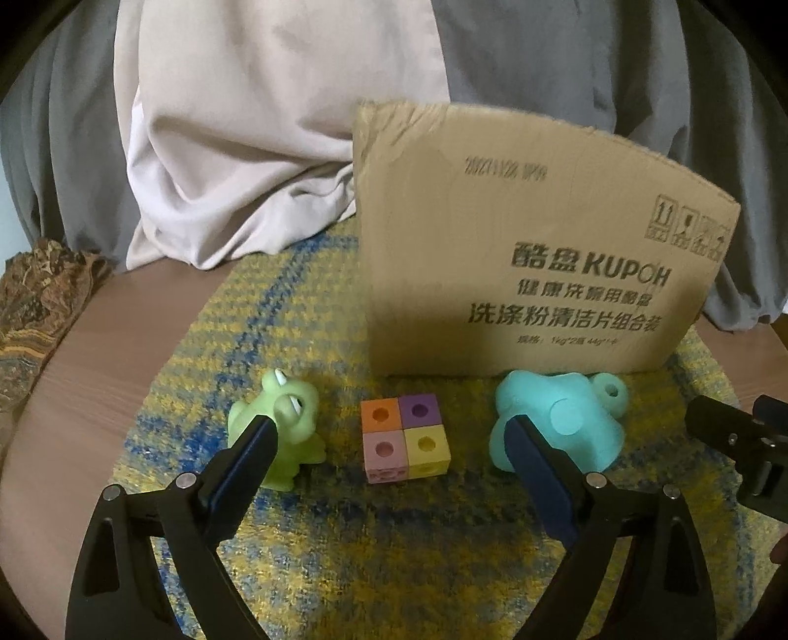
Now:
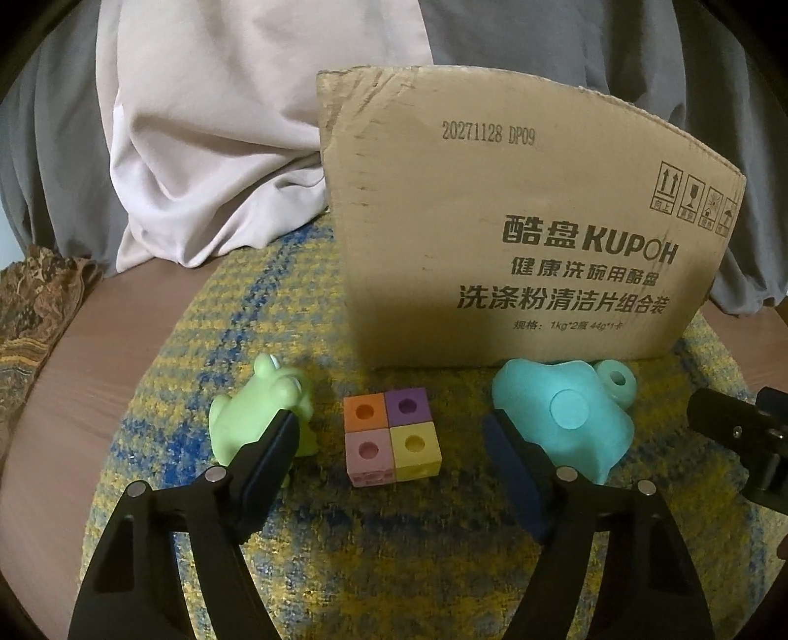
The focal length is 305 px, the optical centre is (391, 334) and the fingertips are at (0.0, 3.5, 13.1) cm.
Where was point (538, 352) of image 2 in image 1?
[539, 364]
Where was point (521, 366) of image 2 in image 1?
[523, 376]
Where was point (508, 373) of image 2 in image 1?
[511, 383]
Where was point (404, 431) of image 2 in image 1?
[417, 433]
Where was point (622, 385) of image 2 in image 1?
[615, 396]
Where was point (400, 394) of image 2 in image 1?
[413, 399]
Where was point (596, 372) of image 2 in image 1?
[591, 384]
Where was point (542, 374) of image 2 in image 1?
[543, 384]
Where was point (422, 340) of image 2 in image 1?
[433, 351]
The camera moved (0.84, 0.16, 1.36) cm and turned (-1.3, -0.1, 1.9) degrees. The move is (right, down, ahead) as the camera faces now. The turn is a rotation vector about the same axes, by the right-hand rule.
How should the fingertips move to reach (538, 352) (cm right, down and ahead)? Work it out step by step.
Match in image 1: (539, 364)
Lens distortion: small
Without the rotation = (539, 364) rotated by (1.3, 0.1, -1.9) degrees = (540, 352)
Disparity in x = 540 − 538 = 2 px, too small to triangulate
Depth ≈ 15.6 cm
Right of the camera ≈ 8.2 cm
Down from the camera ≈ 1.0 cm
From the fingertips = (right, down, depth) − fingertips = (8.2, 1.0, 15.6) − (0.0, 3.5, 13.1) = (8.2, -2.5, 2.5) cm
Is that point where the fingertips would close? no
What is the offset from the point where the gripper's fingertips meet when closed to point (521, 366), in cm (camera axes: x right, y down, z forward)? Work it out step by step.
Match in image 1: (523, 376)
Lens distortion: small
Without the rotation = (523, 376) rotated by (1.3, 0.1, -1.9) degrees = (524, 365)
Disparity in x = 524 − 521 = 3 px, too small to triangulate
Depth ≈ 14.2 cm
Right of the camera ≈ 6.5 cm
Down from the camera ≈ 1.6 cm
From the fingertips = (right, down, depth) − fingertips = (6.5, 1.6, 14.2) − (0.0, 3.5, 13.1) = (6.5, -1.9, 1.1) cm
Is that point where the fingertips would close? no
